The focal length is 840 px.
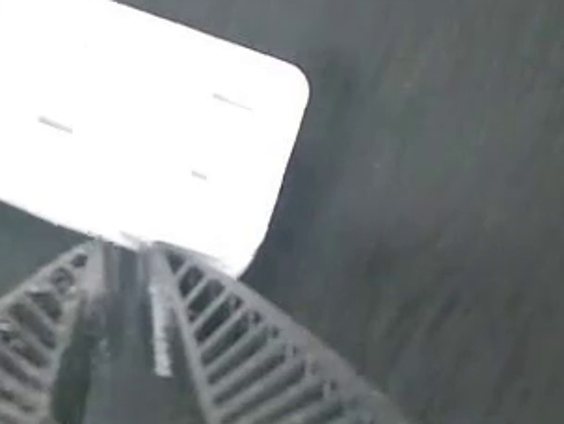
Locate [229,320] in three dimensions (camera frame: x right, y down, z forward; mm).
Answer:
(-7, 14, 111)

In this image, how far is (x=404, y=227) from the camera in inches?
5.72

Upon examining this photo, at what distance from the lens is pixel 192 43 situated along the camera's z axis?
122 mm

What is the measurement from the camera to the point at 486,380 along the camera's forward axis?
14.9cm

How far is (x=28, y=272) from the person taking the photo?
0.451 feet

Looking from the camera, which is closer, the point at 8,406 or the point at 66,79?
the point at 8,406

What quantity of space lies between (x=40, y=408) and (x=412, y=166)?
77mm

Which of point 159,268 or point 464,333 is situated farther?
point 464,333

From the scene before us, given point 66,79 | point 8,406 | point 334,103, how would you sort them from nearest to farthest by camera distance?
1. point 8,406
2. point 66,79
3. point 334,103

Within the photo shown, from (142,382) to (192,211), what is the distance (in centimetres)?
3.5

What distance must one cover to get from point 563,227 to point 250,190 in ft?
0.187

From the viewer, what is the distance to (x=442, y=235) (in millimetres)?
146

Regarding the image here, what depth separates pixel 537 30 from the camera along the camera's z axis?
145 millimetres

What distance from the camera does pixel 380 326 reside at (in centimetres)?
14.6

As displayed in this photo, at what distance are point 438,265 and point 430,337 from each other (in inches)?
0.48

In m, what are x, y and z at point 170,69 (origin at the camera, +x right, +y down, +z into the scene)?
(-0.016, -0.021, 0.122)

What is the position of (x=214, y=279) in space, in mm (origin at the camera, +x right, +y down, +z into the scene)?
(-9, 9, 117)

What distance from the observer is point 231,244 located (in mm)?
124

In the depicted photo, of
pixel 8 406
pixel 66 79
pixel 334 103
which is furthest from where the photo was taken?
pixel 334 103

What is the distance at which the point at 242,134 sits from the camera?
0.407ft

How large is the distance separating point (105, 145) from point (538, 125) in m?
0.073

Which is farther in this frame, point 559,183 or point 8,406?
point 559,183

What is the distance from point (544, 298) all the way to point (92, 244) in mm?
77
